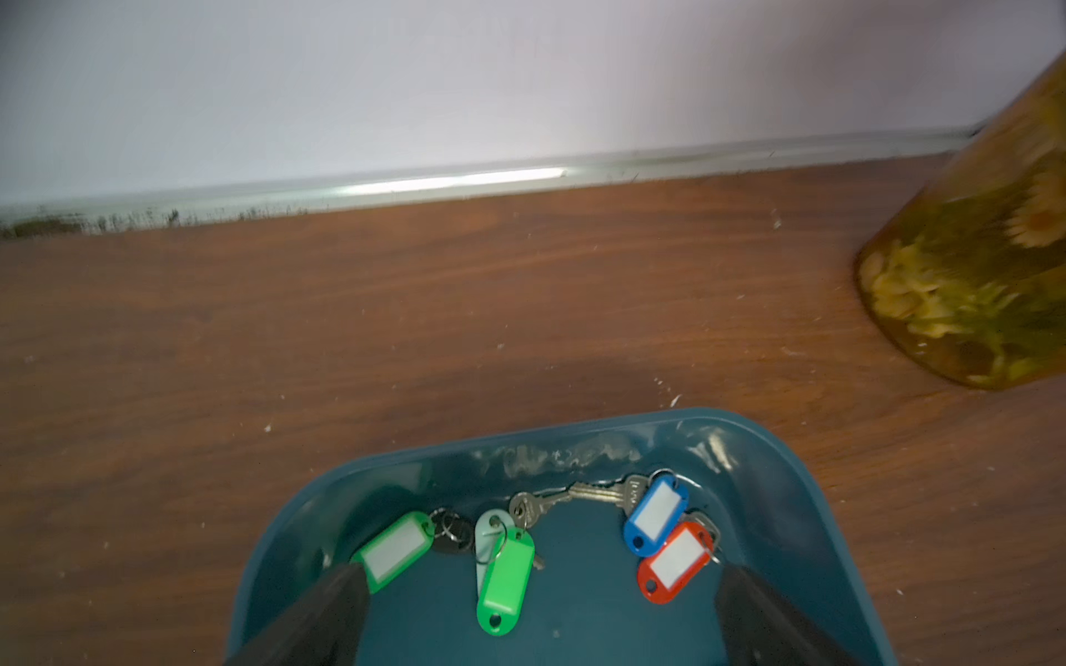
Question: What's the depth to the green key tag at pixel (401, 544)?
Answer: 19.5 centimeters, roughly.

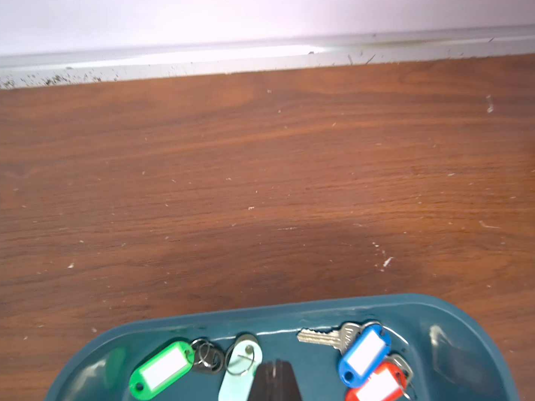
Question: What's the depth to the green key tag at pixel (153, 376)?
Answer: 17.5 centimeters, roughly.

